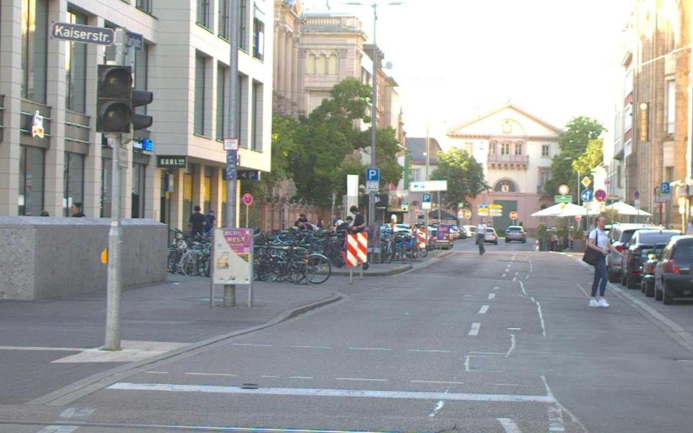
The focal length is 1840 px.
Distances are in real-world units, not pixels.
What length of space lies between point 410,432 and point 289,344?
9.83 meters

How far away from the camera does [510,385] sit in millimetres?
18415

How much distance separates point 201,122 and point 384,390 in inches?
2163

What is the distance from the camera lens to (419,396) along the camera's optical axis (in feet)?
55.6

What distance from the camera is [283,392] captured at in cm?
1678

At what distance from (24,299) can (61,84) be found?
92.1 feet

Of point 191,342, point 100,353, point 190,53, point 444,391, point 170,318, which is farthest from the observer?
point 190,53

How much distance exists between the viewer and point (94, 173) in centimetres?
6207

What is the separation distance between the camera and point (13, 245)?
29.7m

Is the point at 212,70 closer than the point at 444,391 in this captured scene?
No

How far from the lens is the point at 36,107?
5248cm

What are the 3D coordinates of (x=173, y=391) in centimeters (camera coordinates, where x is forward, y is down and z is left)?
(1678, 158, 158)

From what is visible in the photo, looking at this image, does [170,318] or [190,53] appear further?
[190,53]

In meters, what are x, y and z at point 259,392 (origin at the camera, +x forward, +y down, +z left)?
(16.74, 1.59, 0.79)

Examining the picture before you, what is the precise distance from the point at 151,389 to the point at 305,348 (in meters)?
6.60

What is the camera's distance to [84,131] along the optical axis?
2273 inches

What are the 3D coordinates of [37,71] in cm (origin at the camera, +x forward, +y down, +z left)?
(5243, -409, 879)

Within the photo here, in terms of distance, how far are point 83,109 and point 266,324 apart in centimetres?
3120

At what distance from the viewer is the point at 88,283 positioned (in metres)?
31.7

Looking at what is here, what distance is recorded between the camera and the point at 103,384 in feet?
55.9

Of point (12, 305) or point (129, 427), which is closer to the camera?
point (129, 427)

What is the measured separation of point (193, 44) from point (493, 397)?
183 feet

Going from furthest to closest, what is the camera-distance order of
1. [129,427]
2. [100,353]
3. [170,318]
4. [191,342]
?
[170,318] → [191,342] → [100,353] → [129,427]
